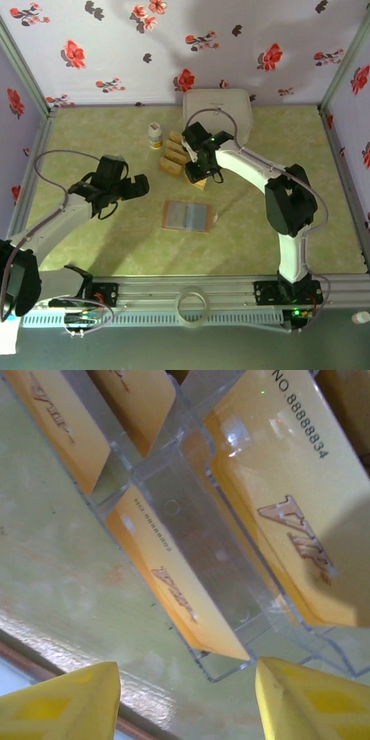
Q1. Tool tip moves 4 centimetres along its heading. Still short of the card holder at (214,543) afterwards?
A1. Yes.

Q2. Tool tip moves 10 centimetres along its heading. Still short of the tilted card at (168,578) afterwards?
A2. No.

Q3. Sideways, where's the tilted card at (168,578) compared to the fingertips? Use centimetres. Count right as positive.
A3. -0.8

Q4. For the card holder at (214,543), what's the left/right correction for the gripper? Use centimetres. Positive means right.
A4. +1.6

